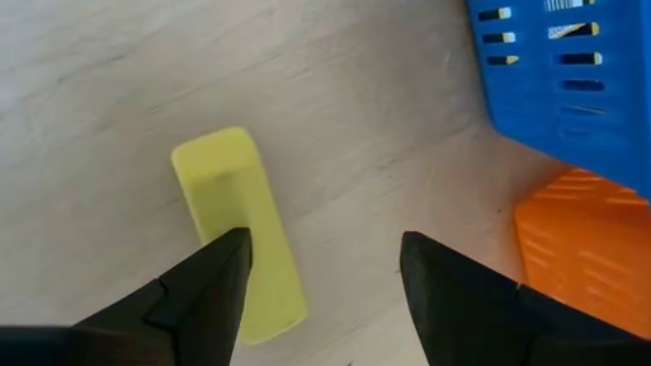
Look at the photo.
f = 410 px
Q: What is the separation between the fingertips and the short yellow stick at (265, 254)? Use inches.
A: about 0.6 inches
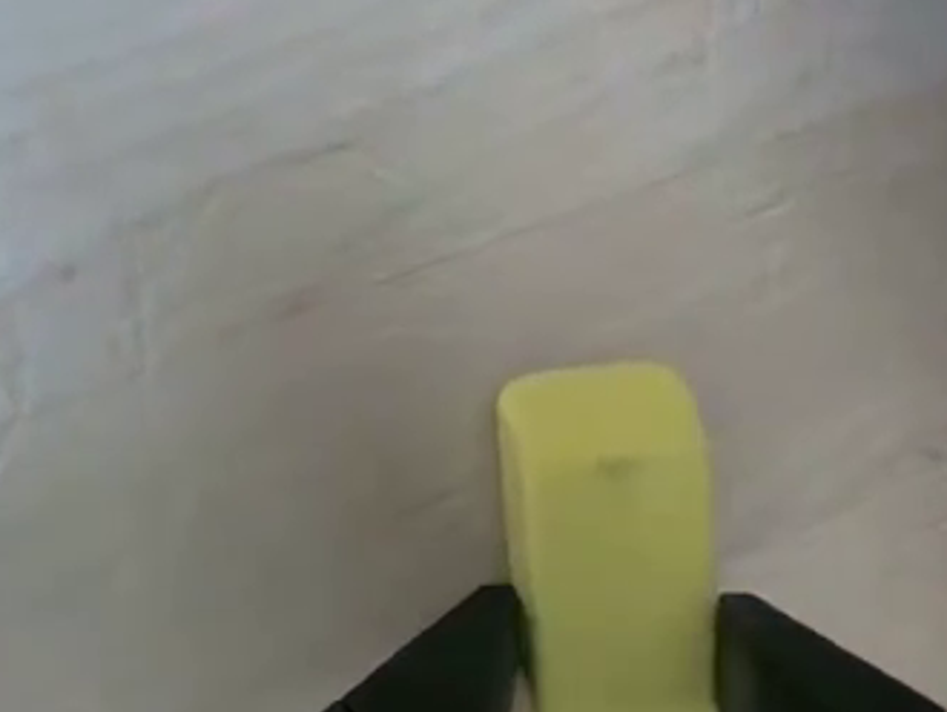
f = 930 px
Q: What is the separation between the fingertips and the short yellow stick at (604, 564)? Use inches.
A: about 0.6 inches
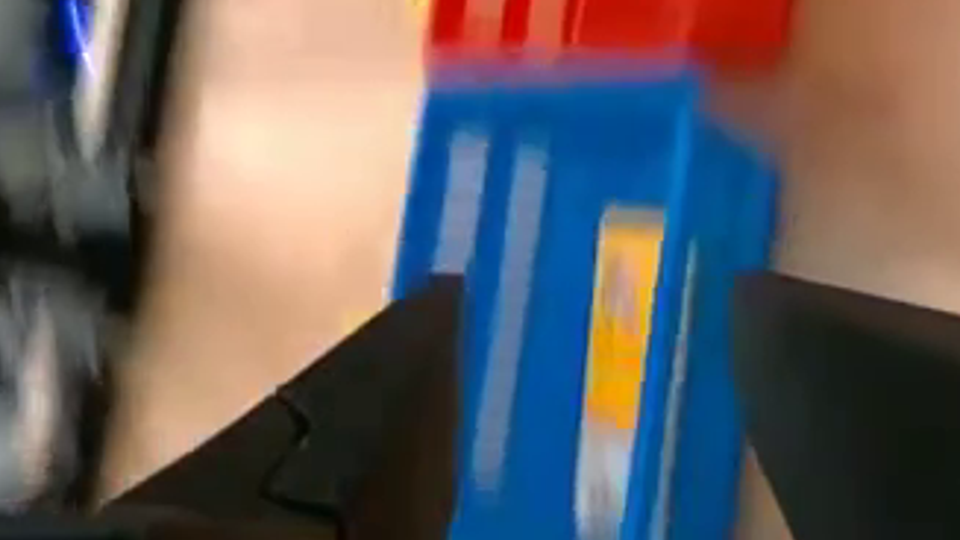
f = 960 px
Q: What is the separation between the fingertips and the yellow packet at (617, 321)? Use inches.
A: about 6.8 inches
